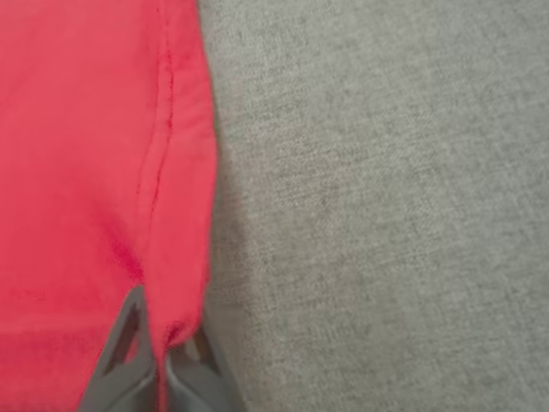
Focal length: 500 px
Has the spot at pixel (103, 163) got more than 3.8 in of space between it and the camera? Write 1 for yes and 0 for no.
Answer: 1
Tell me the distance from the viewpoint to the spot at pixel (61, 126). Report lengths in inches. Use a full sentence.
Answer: The range from the camera to the spot at pixel (61, 126) is 6.8 in.
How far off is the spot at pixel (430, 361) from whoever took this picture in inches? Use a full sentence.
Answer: The spot at pixel (430, 361) has a depth from the camera of 4.5 in.
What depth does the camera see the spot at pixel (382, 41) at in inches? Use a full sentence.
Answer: In camera coordinates, the spot at pixel (382, 41) has a depth of 6.8 in.
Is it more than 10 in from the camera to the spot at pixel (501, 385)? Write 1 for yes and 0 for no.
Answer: 0
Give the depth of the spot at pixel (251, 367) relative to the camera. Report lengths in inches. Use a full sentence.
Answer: The spot at pixel (251, 367) is at a depth of 4.6 in.
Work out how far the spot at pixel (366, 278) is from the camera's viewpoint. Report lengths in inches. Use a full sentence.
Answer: The spot at pixel (366, 278) appears at a camera distance of 5.0 in.
